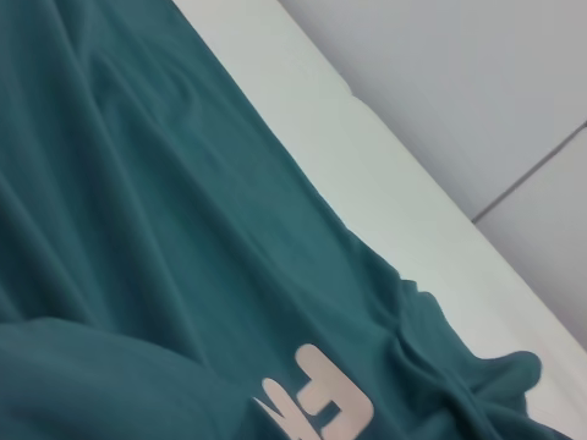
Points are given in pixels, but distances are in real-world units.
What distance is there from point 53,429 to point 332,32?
2.666 feet

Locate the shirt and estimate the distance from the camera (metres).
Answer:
(49,225), 0.299 metres

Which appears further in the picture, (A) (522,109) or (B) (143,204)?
(A) (522,109)

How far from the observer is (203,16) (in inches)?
26.48

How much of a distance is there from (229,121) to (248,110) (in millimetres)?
38

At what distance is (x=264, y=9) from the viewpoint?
86.1cm

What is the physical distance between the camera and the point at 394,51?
2.988ft

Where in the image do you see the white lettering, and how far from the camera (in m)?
(351,400), 0.377 m

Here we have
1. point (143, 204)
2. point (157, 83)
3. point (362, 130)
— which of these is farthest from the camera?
point (362, 130)

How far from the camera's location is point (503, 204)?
864 mm

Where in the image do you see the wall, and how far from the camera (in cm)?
[500,40], 85.1 cm

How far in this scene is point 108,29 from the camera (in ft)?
1.602

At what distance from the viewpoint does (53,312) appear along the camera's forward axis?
26.7cm

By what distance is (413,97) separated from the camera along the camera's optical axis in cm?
90.3

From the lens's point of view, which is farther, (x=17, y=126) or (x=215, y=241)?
(x=215, y=241)

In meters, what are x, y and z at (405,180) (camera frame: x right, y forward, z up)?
(0.114, 0.763, 0.041)

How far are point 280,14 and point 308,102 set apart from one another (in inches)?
9.03

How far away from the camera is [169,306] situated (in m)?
0.309

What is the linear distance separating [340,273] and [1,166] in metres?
0.233

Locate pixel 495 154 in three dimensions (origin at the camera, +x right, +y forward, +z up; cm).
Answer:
(23.1, 86.3, 7.5)
